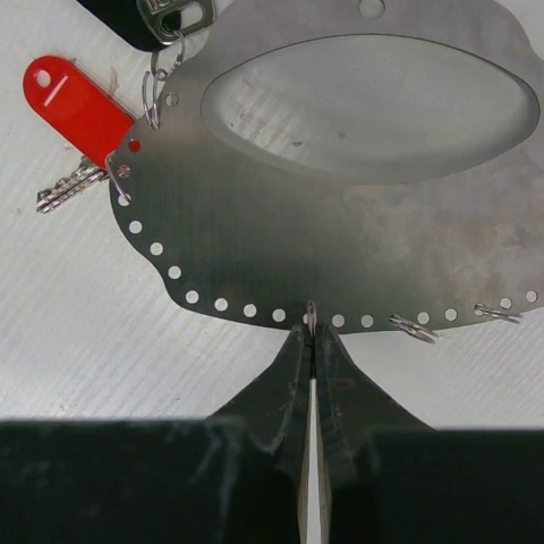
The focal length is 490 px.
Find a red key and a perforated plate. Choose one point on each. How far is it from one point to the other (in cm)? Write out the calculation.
Red key: pixel (68, 101), depth ≈ 17.7 cm
Perforated plate: pixel (262, 235), depth ≈ 17.1 cm
Gap across the image ≈ 8.7 cm
Depth gap = 17.7 - 17.1 = 0.6 cm
Total distance = √(gap across the image² + depth gap²) = √(8.7² + 0.6²) = 8.7 cm
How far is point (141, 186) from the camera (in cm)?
16.2
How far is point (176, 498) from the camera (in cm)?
3.0
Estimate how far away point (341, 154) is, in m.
0.187
